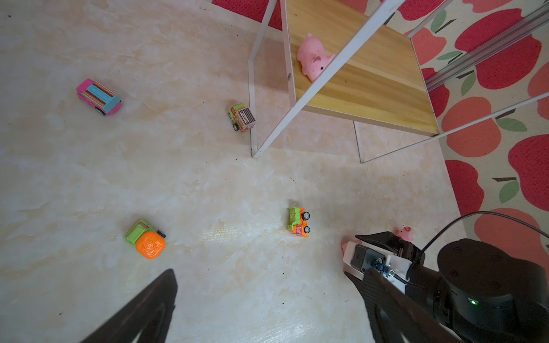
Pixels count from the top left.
Pixel (467, 235) has a depth from the camera of 624 mm.
From pixel (400, 275) to pixel (467, 235) it is 570 mm.
Pixel (241, 17) is at a depth of 434 mm.
The straight-line distance between pixel (294, 294) and pixel (419, 147) is 568 mm.
Straight-line distance, pixel (405, 183) to pixel (241, 17): 570 mm.
Seen from the camera, pixel (294, 294) lies at a depth of 323 mm.
